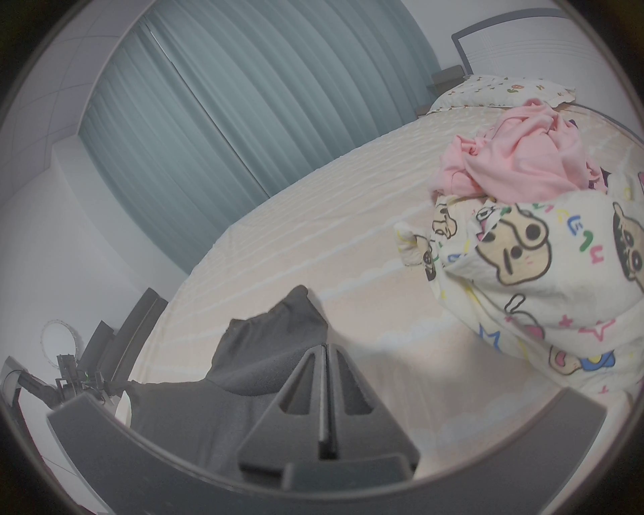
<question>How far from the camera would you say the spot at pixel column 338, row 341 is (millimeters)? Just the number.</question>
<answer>151</answer>
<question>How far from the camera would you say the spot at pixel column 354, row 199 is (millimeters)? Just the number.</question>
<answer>354</answer>
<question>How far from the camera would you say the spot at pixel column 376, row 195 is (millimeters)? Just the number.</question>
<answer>315</answer>
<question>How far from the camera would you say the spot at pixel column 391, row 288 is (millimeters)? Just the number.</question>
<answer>162</answer>
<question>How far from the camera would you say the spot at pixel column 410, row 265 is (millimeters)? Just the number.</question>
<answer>167</answer>
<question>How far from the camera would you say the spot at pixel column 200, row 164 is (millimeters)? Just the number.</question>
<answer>1187</answer>
